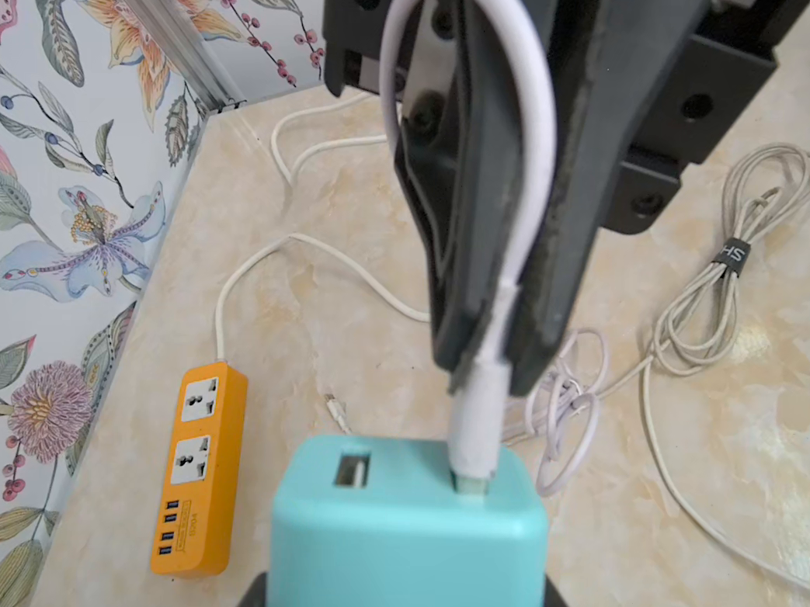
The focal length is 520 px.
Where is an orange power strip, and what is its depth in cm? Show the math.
Position in the image: (200, 481)
Endpoints: (168, 464), (238, 475)
Apparent size = √((238 − 168)² + (475 − 464)²) = 71 px
Real size ≈ 5.8 cm
Depth = focal length × real size / apparent size = 520 × 5.8 / 71 = 42.5 cm
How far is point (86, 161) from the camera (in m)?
0.587
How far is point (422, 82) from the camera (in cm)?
11.5
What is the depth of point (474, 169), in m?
0.078
